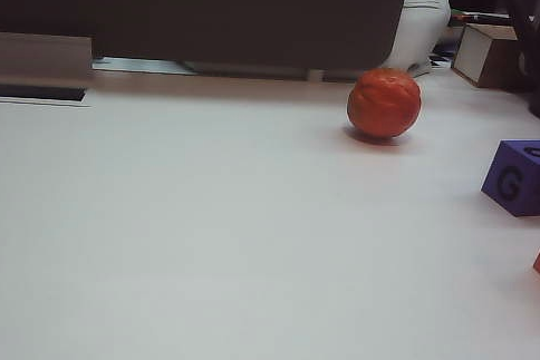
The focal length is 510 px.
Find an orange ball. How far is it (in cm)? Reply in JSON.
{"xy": [385, 96], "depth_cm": 53.9}
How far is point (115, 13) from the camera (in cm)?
67.7
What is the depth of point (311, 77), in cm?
75.1
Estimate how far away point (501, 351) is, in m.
0.31
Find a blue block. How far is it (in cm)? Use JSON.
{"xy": [521, 182], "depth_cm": 44.2}
